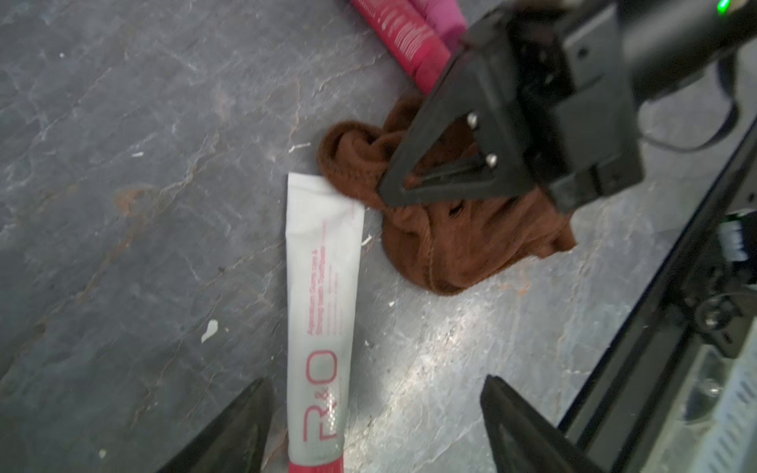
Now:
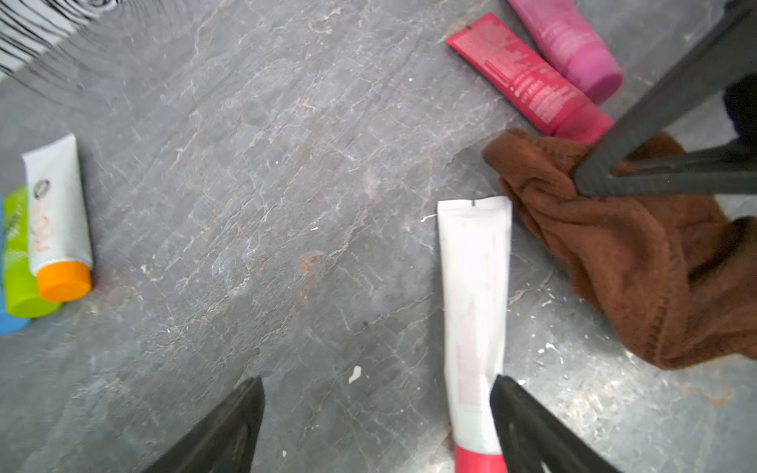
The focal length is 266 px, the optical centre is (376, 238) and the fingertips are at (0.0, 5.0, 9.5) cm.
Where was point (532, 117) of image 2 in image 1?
[397, 53]
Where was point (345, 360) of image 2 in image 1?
[195, 316]
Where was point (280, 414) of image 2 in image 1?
[91, 406]
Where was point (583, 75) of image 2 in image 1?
[438, 20]
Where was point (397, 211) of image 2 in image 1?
[259, 138]
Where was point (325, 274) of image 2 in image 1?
[158, 214]
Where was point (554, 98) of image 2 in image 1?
[415, 35]
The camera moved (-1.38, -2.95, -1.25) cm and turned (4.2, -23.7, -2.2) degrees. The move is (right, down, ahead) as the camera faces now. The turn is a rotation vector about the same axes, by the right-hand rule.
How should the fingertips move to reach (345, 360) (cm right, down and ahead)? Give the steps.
In image 1: (195, 316)
Lens distortion: small, but non-square pixels can throw off triangulation
Estimated depth ≈ 18.2 cm
Right of the camera ≈ -2.1 cm
Down from the camera ≈ 7.8 cm
From the fingertips = (right, down, depth) - fingertips = (-2.1, 7.8, 18.2) - (0.0, 5.0, 9.5) = (-2.1, 2.8, 8.7) cm
Between the fingers? no
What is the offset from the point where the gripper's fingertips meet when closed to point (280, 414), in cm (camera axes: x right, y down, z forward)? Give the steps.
In image 1: (91, 406)
Lens distortion: small, but non-square pixels can throw off triangulation
Estimated depth ≈ 18.0 cm
Right of the camera ≈ -6.5 cm
Down from the camera ≈ 11.2 cm
From the fingertips = (right, down, depth) - fingertips = (-6.5, 11.2, 18.0) - (0.0, 5.0, 9.5) = (-6.5, 6.2, 8.5) cm
Between the fingers? no
